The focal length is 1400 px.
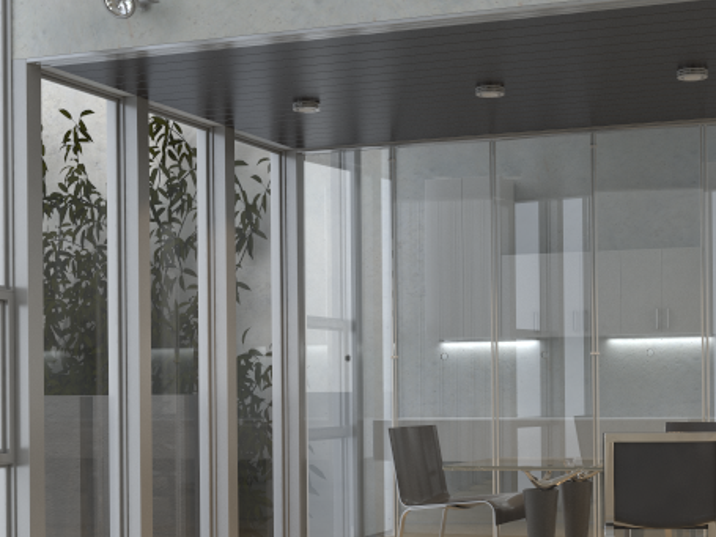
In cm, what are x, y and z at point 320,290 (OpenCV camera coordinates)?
(-24, 15, 924)

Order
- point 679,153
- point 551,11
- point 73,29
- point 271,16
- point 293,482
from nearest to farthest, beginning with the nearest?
1. point 551,11
2. point 271,16
3. point 73,29
4. point 679,153
5. point 293,482

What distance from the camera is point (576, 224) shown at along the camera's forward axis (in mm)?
8493

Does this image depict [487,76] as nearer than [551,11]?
No

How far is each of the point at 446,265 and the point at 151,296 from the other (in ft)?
6.38

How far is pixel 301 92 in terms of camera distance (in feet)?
24.7

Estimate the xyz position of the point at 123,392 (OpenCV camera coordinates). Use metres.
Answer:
(-1.25, 0.67, 7.59)

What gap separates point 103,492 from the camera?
7.41m

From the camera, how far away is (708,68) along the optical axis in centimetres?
688

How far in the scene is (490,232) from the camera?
8778 millimetres

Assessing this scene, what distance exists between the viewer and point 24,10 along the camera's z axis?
6892mm

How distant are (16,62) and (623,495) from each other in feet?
11.5

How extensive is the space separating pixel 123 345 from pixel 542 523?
247 cm

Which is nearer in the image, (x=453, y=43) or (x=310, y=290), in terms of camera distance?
(x=453, y=43)

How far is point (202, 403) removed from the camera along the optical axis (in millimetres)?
8341

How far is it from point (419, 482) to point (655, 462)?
1753mm

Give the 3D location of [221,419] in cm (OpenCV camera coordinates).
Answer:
(-81, 90, 839)

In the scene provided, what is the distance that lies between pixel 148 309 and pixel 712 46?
3277mm

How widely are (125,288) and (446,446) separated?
92.3 inches

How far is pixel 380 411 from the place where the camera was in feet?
29.4

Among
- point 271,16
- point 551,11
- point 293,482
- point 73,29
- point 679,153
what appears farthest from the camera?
point 293,482

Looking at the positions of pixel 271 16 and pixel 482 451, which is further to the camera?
pixel 482 451

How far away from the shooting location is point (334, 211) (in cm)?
922
